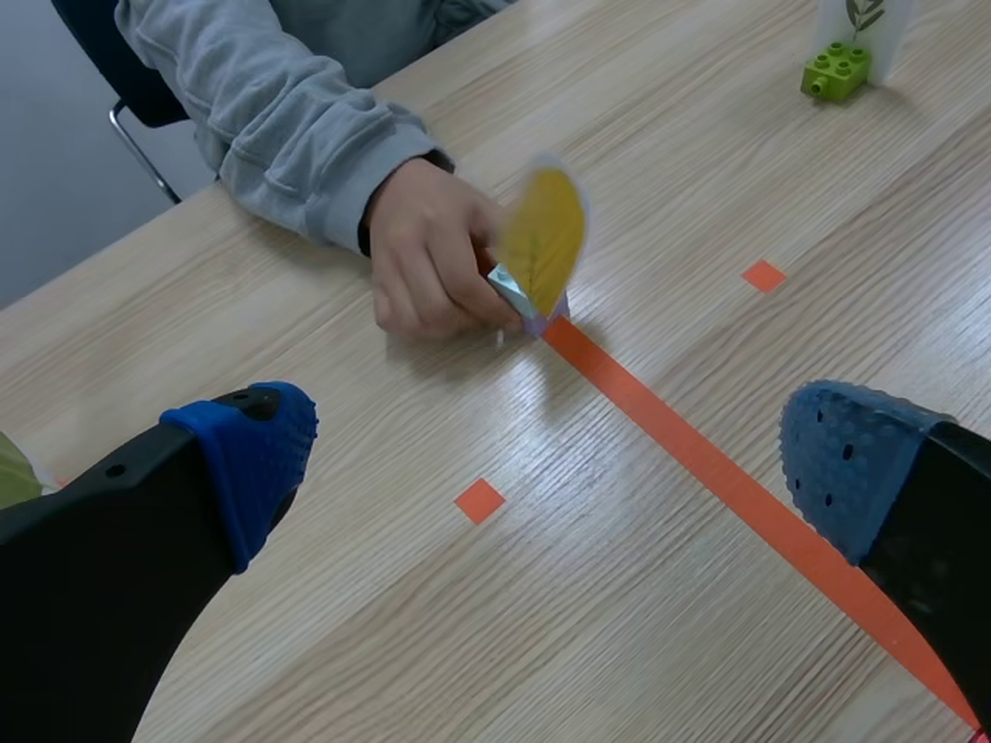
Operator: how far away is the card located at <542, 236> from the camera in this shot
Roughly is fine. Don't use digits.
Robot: Thirty centimetres
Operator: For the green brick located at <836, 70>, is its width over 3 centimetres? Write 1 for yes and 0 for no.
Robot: 1
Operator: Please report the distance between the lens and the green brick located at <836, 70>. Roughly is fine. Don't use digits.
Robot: Thirty-nine centimetres
